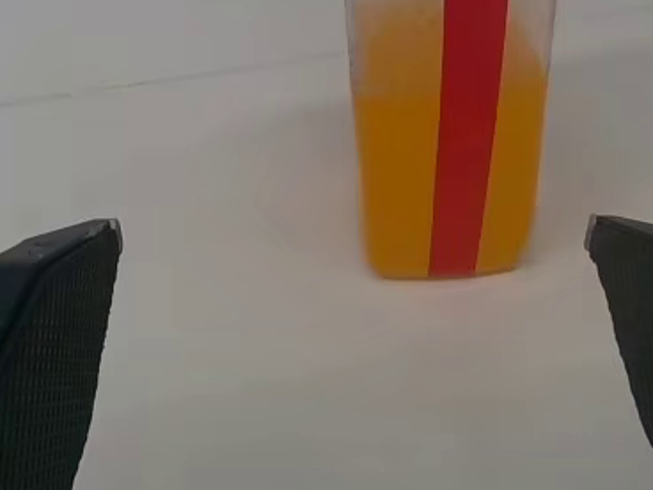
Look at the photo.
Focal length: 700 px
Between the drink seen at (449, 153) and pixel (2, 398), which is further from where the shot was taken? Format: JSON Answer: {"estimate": "drink seen at (449, 153)"}
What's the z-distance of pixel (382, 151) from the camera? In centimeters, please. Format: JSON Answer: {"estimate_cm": 16}
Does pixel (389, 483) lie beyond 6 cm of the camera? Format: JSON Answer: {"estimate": true}
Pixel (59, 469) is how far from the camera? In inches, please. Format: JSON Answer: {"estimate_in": 3}
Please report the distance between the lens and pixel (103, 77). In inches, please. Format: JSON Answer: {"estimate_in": 11}
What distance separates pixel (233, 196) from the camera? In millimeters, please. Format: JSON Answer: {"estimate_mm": 205}
